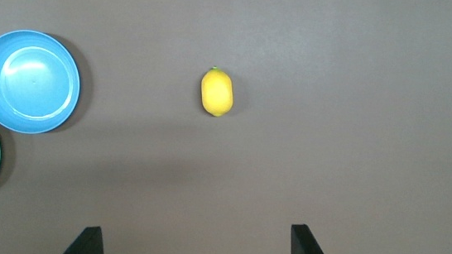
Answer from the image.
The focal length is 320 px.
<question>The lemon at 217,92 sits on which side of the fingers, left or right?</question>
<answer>right</answer>
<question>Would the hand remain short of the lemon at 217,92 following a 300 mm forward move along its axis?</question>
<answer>yes</answer>
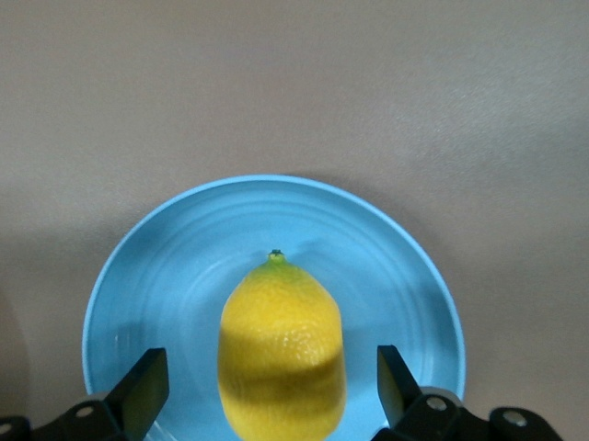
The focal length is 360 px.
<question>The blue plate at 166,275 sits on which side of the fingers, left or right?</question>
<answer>left</answer>
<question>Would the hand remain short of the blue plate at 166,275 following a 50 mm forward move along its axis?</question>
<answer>no</answer>
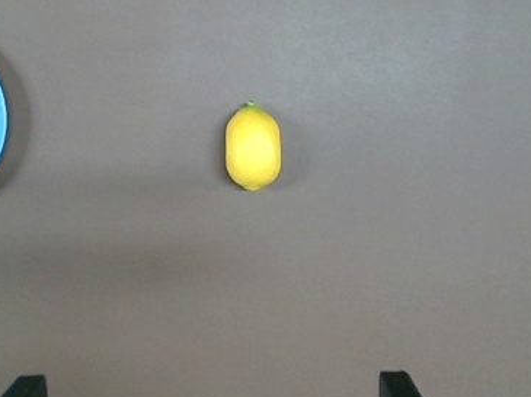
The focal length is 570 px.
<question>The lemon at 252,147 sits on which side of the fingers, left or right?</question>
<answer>right</answer>
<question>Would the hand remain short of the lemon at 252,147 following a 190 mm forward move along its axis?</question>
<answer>yes</answer>
